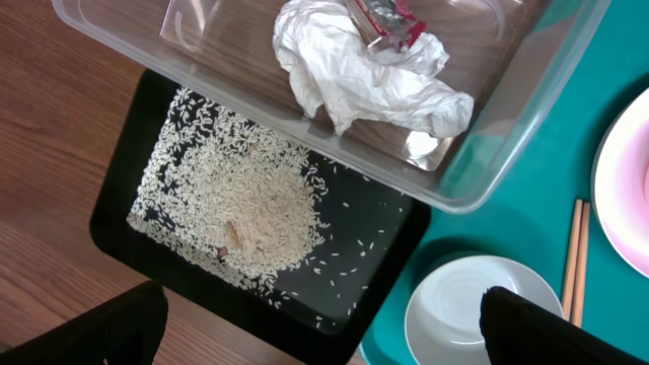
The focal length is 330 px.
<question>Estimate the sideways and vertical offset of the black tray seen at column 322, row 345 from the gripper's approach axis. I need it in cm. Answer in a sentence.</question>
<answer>To center the black tray seen at column 322, row 345 on the tool axis, the gripper moves 0.3cm left and 21.3cm down.</answer>
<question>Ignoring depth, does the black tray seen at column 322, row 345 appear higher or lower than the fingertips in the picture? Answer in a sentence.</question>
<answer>In the picture, the black tray seen at column 322, row 345 appears lower than the fingertips.</answer>
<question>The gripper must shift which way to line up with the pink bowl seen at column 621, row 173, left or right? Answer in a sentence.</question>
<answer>To center on the pink bowl seen at column 621, row 173, the arm must translate right.</answer>
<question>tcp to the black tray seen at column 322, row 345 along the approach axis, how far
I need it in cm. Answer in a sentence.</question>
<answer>Counting only the direction the gripper points, the black tray seen at column 322, row 345 is ahead of the jaw tips by 15.0cm.</answer>
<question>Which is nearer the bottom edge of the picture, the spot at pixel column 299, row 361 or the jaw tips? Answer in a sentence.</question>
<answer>The spot at pixel column 299, row 361 is nearer the bottom of the picture than the jaw tips.</answer>
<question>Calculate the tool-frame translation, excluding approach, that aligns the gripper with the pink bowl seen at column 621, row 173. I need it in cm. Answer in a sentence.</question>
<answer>The alignment correction needed for the pink bowl seen at column 621, row 173 in gripper coordinates is 23.7cm right and 3.6cm down.</answer>
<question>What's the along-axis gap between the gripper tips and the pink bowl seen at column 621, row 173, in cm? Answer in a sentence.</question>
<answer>The along-axis distance from the fingertips to the pink bowl seen at column 621, row 173 works out to 16.8cm.</answer>
